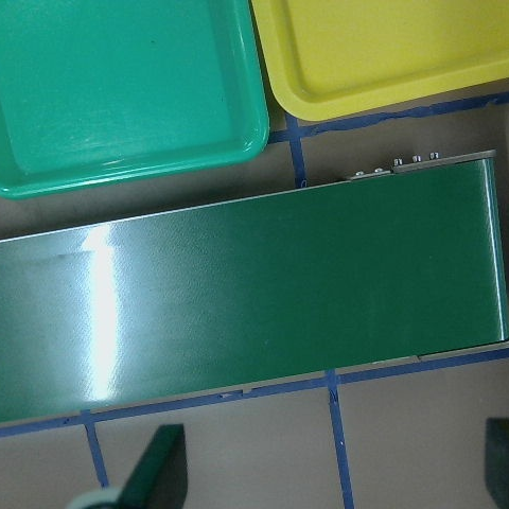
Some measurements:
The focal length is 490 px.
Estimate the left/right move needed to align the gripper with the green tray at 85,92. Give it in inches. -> left 7.7
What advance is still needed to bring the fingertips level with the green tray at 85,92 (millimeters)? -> 290
